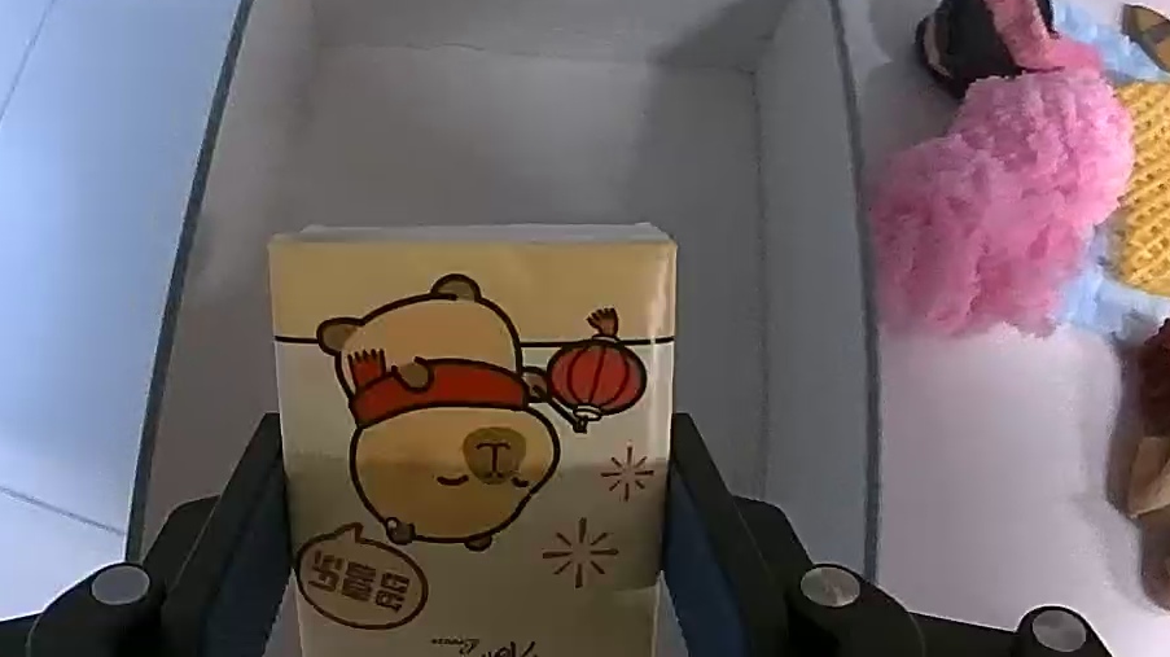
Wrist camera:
Which vertical rule-of-thirds line is the fluffy pink plush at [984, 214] farther from: left or right?
=> left
Tapping the fluffy pink plush on its right edge sends it which way, toward the centre or away from the centre of the image?
=> toward the centre
Suppose a leash fixed at the camera lets a toy go as far as the fluffy pink plush at most. Could the toy get to the cartoon bear?
=> yes
Viewed upside down, would the fluffy pink plush look lower in the photo than the cartoon bear?
=> yes
Suppose the image is a map with north at the bottom. Is the cartoon bear north of the fluffy pink plush?
=> yes
